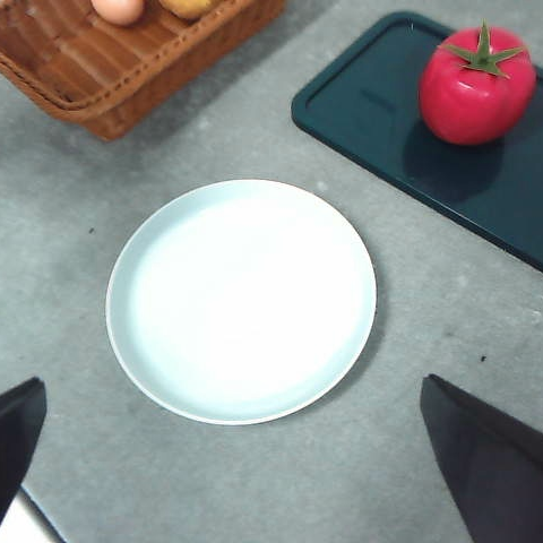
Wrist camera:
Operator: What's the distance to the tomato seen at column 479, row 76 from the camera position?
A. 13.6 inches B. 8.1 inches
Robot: A
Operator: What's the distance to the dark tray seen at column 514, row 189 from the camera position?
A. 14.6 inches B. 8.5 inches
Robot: A
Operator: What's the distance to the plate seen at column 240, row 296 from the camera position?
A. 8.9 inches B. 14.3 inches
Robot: B
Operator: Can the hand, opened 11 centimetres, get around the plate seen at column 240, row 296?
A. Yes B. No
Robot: B
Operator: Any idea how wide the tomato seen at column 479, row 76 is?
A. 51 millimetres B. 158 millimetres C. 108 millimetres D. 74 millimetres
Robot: D
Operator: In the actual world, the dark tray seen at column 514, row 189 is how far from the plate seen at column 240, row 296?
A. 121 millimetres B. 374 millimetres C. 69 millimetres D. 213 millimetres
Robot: D
